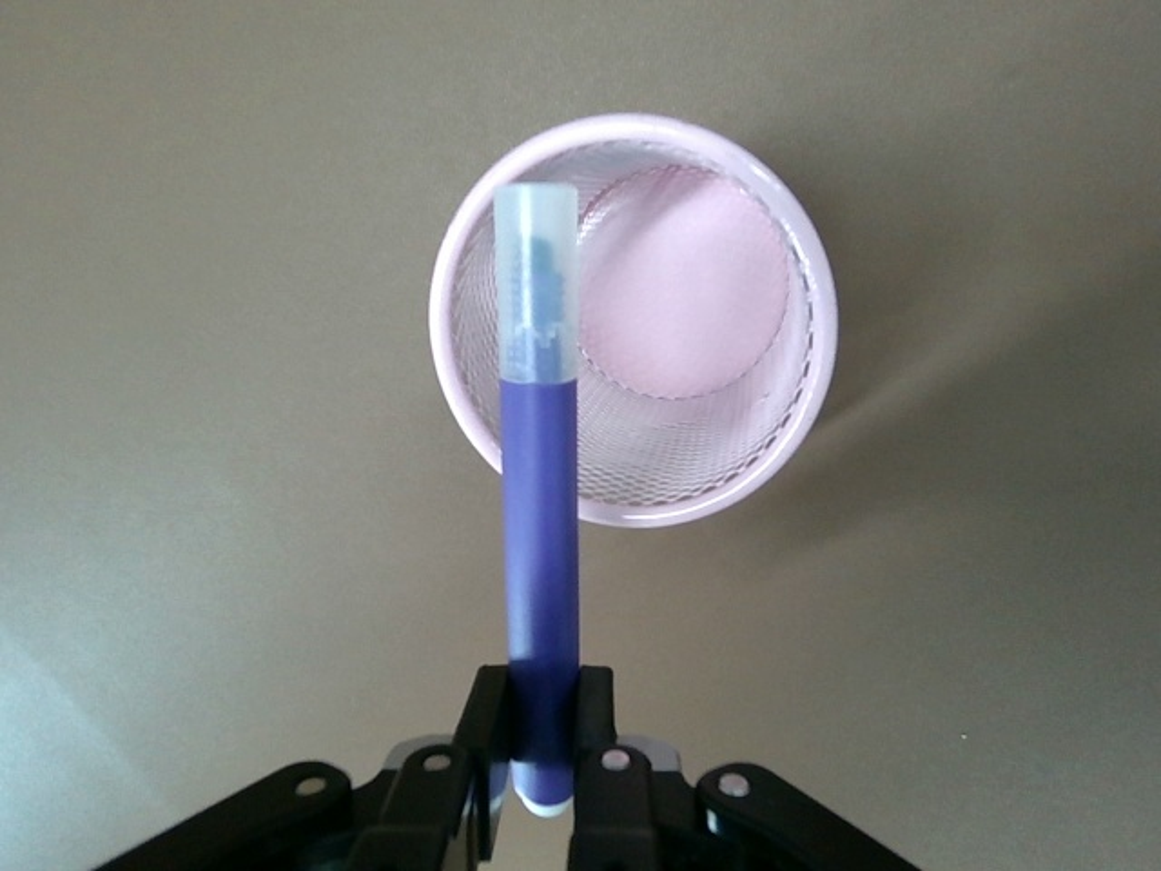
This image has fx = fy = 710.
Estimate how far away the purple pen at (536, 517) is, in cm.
14.9
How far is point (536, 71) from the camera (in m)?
0.23
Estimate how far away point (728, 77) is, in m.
0.22
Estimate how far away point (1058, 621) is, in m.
0.25
